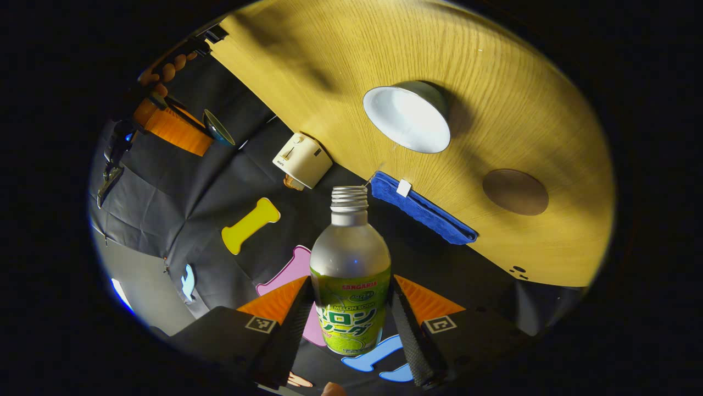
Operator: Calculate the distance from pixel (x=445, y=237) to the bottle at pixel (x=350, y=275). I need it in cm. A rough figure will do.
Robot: About 38 centimeters
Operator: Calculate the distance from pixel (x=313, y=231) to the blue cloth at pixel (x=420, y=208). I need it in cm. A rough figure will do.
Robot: About 32 centimeters
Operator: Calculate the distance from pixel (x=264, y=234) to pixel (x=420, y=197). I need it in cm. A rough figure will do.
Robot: About 49 centimeters
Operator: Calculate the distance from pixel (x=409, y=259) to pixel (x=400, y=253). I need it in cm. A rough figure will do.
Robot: About 3 centimeters
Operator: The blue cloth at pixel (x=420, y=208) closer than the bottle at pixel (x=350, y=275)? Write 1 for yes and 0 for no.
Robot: 0
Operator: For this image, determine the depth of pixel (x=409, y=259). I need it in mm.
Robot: About 416 millimeters
